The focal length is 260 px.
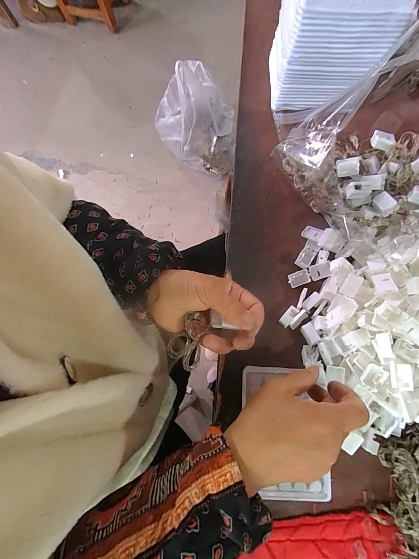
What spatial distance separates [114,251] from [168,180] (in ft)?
3.466

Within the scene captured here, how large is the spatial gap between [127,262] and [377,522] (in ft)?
1.272

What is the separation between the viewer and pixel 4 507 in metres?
0.167

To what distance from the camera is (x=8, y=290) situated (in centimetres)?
20.3

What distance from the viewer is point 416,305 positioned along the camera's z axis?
0.836 ft

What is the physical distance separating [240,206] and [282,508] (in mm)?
375

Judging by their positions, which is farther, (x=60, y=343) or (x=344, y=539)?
(x=344, y=539)

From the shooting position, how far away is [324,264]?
0.313 m

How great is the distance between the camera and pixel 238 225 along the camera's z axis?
0.361 meters

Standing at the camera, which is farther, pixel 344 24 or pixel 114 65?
pixel 114 65

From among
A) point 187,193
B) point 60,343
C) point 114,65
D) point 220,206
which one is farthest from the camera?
point 114,65

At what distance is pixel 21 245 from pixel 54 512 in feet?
0.618

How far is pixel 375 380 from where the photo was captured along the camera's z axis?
0.261 m

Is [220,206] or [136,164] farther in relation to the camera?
[136,164]

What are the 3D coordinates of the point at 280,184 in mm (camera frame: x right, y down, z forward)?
(107, -137, 366)

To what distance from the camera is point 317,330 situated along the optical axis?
11.82 inches

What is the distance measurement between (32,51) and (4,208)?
1.835 meters

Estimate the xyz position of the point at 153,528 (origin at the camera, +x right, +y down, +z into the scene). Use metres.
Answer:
(-0.039, 0.182, 0.189)

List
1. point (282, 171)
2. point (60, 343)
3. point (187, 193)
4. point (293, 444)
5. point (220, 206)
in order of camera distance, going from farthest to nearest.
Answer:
point (187, 193) > point (220, 206) > point (282, 171) > point (60, 343) > point (293, 444)

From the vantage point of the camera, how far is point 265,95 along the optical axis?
400 mm

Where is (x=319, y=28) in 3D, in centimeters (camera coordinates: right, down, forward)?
(13.0, -28.8, 29.0)

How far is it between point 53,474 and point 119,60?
1.714 meters

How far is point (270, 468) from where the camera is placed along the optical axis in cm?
19.5
